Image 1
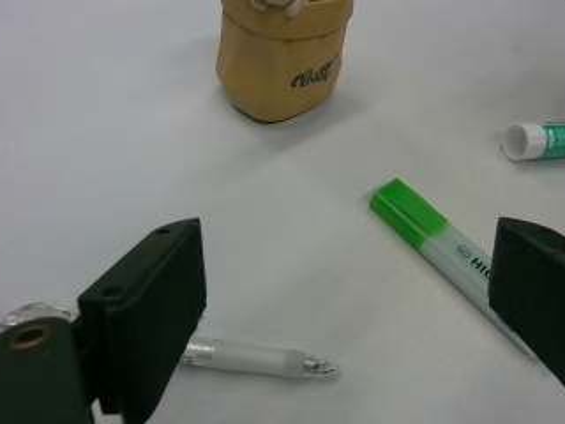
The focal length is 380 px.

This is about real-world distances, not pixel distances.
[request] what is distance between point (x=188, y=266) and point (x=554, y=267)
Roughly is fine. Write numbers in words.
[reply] seventy-eight millimetres
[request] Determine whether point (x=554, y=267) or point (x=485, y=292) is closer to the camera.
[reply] point (x=554, y=267)
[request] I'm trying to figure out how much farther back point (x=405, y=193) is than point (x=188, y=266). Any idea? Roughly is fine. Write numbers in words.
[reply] one hundred twenty-five millimetres
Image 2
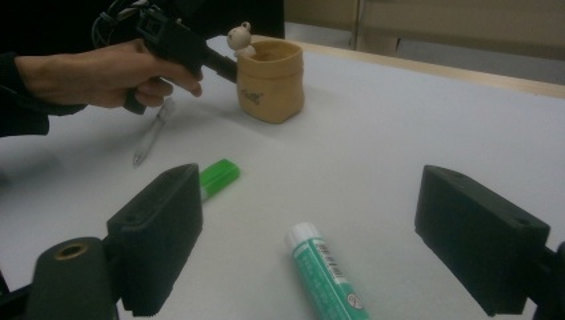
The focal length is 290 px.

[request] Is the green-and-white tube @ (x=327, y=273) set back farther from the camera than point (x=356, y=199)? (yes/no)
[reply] no
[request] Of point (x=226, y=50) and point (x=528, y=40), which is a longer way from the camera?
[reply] point (x=528, y=40)
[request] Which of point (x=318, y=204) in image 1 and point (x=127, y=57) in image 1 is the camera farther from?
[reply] point (x=127, y=57) in image 1
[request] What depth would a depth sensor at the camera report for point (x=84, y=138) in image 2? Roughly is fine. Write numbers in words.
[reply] three hundred fifty-seven millimetres
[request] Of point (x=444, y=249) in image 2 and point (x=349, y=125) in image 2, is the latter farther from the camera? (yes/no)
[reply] yes
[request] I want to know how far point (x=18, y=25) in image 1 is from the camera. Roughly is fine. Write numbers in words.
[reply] three hundred millimetres
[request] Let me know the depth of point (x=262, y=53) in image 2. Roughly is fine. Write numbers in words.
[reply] three hundred fifty-three millimetres
